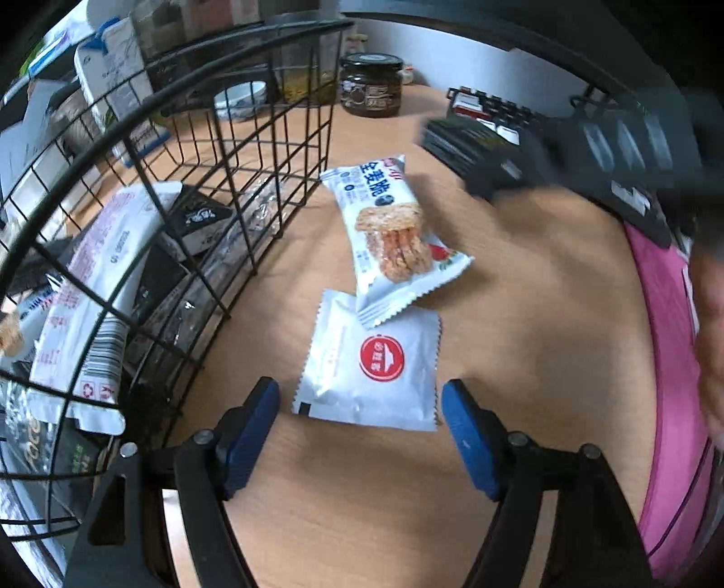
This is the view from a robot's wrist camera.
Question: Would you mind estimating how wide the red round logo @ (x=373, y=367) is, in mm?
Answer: Roughly 21 millimeters

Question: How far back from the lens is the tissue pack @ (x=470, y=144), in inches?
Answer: Roughly 4.5 inches

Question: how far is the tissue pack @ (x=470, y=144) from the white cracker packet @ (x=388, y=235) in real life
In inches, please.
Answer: Roughly 2.6 inches

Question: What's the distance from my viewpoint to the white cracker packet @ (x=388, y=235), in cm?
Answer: Roughly 12.7 centimeters

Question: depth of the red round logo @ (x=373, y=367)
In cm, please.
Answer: Roughly 12.5 centimeters

